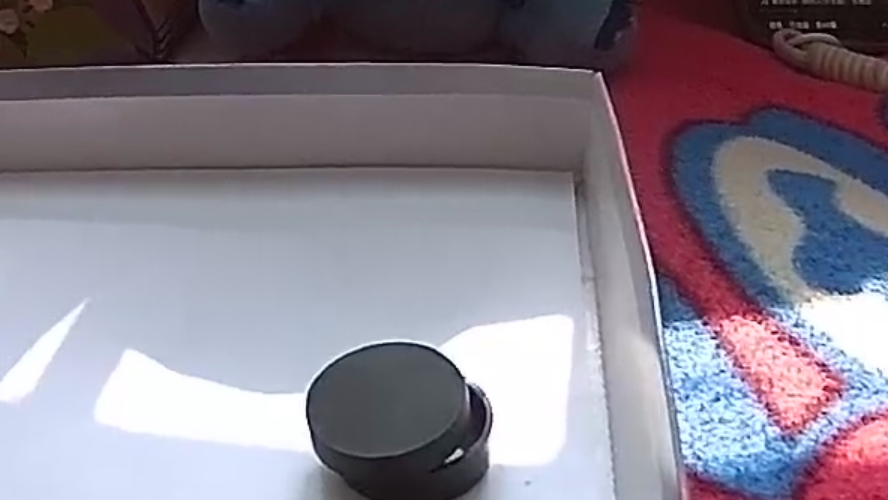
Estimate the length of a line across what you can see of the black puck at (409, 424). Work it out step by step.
Physical size ≈ 3.7 cm
Edge pixels: (308, 424), (491, 424)
Size in the image = 491 − 308 = 183 px
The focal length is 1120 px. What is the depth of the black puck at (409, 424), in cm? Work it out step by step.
Distance = focal length × physical size / size in the image = 1120 × 3.7 / 183 = 22.6 cm
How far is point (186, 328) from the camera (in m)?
0.271
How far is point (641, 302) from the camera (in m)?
0.226
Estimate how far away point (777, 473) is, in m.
0.226
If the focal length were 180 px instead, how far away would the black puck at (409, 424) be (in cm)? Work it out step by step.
Distance = focal length × physical size / size in the image = 180 × 3.7 / 183 = 3.6 cm
